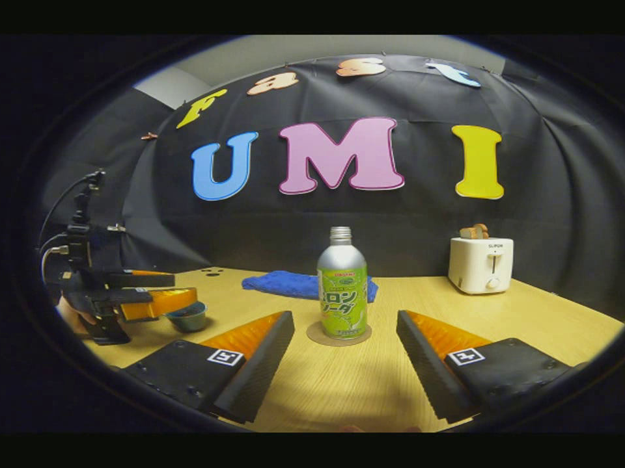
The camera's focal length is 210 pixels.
(1) How far away does the white toaster at (x=481, y=263) sit from the point where this was shot? Round it. Spell it out.
Solution: Thirty-five centimetres
(2) Which one is closer up, point (x=468, y=357) or the teacup at (x=188, y=316)?
Solution: Point (x=468, y=357)
(3) does the round coaster at (x=318, y=337) sit further than 50 centimetres away from the lens
Reply YES or NO.
Solution: NO
(4) what's the real distance point (x=379, y=143) to the round coaster at (x=318, y=337)
Round it. Spell it out.
Solution: Fifty-eight centimetres
(5) How much distance separates the camera from point (x=306, y=224)? Round it. Spell it out.
Solution: Sixty-five centimetres
(6) What is the direct line distance between the teacup at (x=188, y=316) and point (x=357, y=259)? Round it. Spell it out.
Solution: Twenty-eight centimetres
